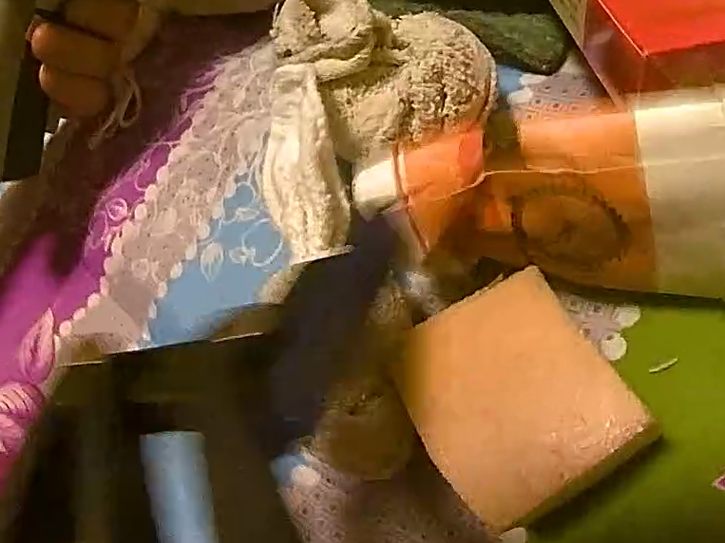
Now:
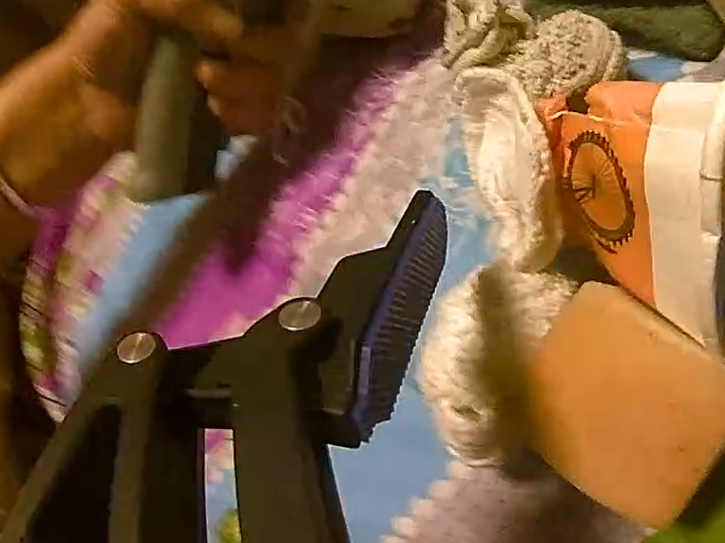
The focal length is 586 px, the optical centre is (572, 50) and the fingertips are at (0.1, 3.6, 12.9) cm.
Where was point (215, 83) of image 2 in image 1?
[47, 50]
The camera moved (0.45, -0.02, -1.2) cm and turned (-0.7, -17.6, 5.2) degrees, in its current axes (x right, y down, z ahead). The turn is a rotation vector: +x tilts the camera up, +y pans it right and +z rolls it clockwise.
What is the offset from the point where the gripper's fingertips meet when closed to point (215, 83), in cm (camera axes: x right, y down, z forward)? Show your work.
Same point in image 1: (47, 50)
Lens distortion: too large to triangulate
Depth by eye ≈ 20.5 cm
Right of the camera ≈ -14.5 cm
Down from the camera ≈ 1.3 cm
From the fingertips = (right, down, depth) − fingertips = (-14.5, 1.3, 20.5) − (0.1, 3.6, 12.9) = (-14.6, -2.3, 7.6) cm
Between the fingers? no
